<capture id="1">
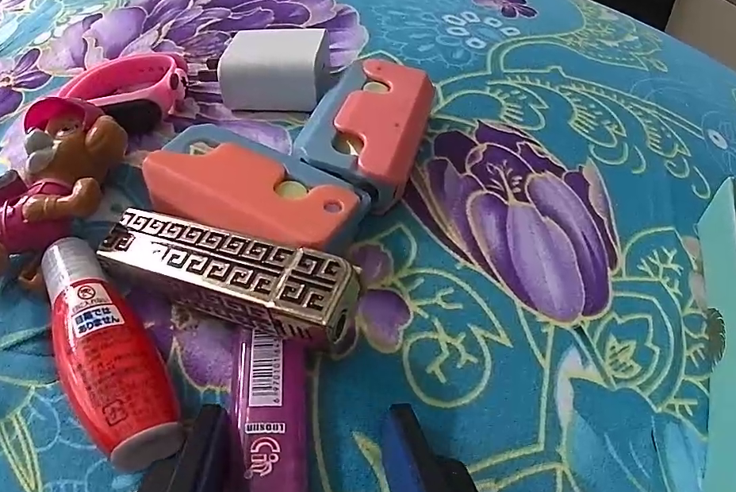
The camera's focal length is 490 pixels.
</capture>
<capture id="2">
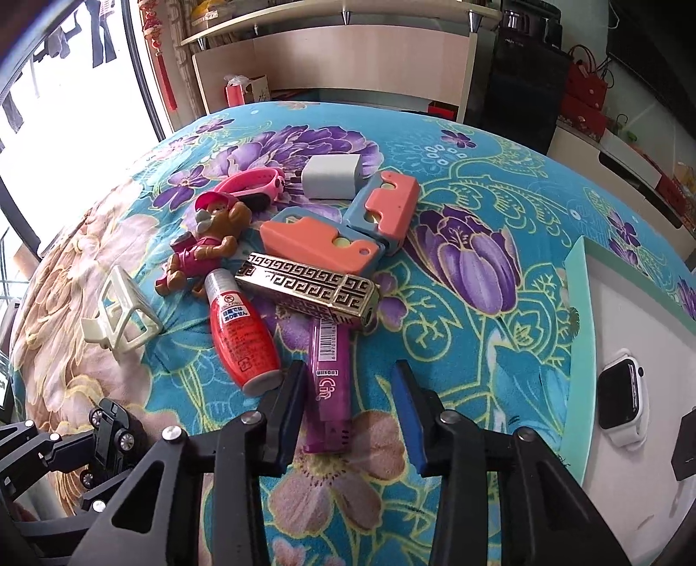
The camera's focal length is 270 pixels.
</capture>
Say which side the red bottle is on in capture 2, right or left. Left.
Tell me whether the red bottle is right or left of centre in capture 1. Left.
